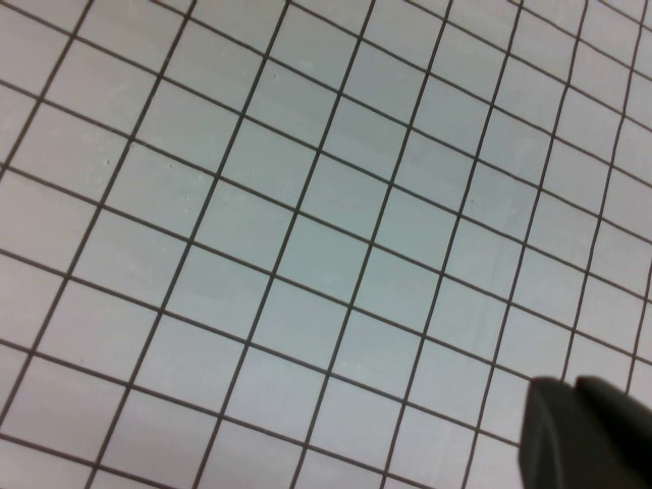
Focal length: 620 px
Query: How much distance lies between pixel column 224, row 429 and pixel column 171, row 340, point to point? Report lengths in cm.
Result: 5.3 centimeters or so.
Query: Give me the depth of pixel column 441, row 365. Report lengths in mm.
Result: Roughly 365 millimeters from the viewpoint.
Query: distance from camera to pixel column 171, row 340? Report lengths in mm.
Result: It's 319 millimeters away.
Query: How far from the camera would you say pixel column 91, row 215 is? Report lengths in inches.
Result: Looks like 12.5 inches.
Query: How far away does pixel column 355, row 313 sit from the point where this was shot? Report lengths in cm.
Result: Around 35.3 centimeters.
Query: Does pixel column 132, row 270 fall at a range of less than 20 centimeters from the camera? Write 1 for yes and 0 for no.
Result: 0
